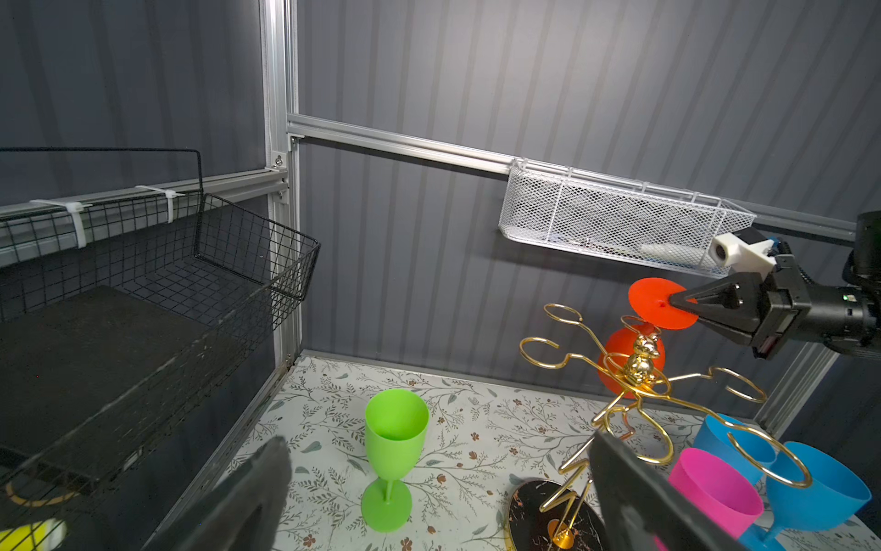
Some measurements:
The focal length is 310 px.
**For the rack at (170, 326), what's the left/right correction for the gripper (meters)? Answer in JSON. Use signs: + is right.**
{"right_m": -0.244}

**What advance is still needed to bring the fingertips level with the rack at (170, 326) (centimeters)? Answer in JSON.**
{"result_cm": 17.4}

